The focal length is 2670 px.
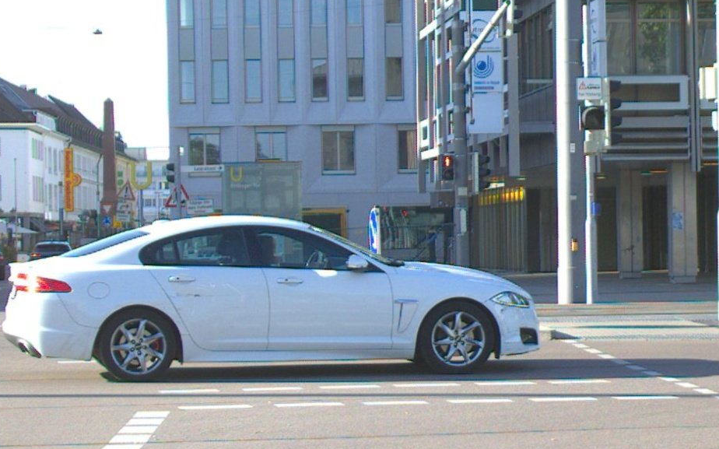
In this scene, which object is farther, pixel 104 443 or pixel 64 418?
pixel 64 418

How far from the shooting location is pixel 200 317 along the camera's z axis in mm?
23737

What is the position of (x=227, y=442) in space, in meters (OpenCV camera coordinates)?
(-0.88, 1.44, 17.85)

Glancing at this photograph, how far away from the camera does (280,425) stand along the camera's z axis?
19.0 m

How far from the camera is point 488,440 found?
58.1 feet

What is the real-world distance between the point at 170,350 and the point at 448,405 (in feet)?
13.4

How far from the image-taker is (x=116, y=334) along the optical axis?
77.6 ft

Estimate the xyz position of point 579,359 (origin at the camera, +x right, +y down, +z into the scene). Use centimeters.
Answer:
(212, 129, 2564)

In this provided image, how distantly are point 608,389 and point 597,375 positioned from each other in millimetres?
1475

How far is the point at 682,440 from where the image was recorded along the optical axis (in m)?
17.6

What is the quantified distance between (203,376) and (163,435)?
5823mm

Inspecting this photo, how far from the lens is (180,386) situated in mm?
23046

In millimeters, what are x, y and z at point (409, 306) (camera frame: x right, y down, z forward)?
(454, 735, 24016)

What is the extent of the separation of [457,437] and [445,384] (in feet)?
16.0

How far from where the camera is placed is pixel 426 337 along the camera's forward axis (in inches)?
947

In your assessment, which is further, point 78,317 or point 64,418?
point 78,317

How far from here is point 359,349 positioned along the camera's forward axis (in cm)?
2402

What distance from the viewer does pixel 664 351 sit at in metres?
26.5

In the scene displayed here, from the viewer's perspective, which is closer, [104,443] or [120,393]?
[104,443]

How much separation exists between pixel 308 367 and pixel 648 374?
3242mm

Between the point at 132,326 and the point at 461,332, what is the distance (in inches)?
117

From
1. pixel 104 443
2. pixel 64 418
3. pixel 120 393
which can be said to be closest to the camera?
pixel 104 443

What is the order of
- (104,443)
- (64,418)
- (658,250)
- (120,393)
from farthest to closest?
(658,250) > (120,393) > (64,418) > (104,443)
